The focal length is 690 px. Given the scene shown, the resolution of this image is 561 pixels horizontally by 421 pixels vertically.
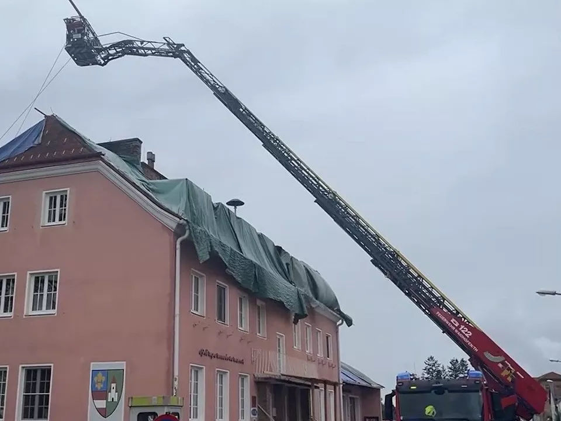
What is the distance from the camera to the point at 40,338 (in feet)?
63.7

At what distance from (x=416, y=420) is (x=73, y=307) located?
1002cm

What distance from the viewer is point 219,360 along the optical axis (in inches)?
839

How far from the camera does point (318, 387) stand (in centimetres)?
2842

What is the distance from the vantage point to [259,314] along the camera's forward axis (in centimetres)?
2581

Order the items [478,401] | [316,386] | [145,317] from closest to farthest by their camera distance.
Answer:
[478,401]
[145,317]
[316,386]

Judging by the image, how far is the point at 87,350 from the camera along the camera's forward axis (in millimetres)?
18936

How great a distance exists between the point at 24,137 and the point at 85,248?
16.8 ft

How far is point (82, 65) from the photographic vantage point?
27.5 meters

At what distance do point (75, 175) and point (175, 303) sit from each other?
5442mm

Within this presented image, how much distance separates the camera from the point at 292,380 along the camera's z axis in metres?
24.8

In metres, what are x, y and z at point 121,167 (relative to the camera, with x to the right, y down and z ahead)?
(-5.10, -1.38, 21.72)

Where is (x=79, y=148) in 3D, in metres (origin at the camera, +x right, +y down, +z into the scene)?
(-6.39, -1.98, 21.45)

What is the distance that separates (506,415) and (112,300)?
10.7 m

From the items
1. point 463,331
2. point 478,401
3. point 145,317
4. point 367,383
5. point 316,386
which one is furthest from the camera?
point 367,383

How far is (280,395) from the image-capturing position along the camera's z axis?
25991 millimetres

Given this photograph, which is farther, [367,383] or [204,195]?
[367,383]

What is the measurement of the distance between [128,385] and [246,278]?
19.8ft

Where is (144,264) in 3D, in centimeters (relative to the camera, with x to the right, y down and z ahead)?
(-389, 154, 1935)

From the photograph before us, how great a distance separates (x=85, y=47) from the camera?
27.1m

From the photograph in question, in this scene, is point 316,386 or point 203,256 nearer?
point 203,256

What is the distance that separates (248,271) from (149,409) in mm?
6816

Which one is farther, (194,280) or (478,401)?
(194,280)
